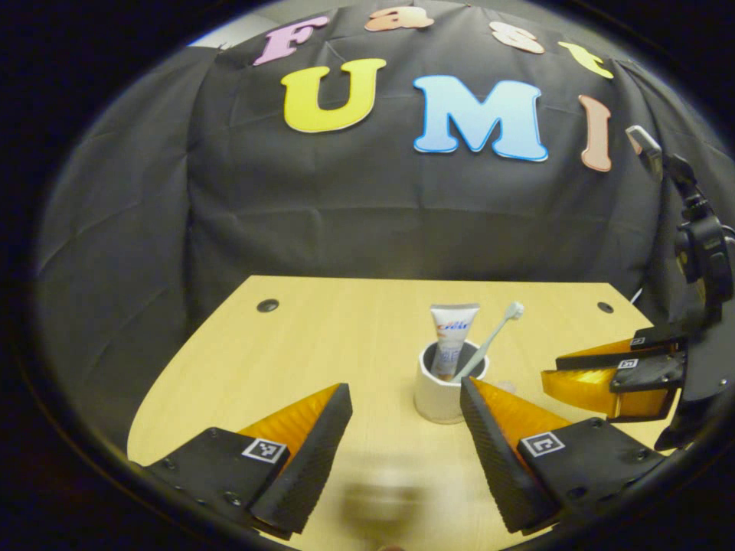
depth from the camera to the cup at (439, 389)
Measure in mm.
263

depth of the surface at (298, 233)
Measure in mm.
860

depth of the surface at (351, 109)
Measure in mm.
638

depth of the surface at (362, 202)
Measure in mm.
776

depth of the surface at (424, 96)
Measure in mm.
573

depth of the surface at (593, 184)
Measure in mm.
541

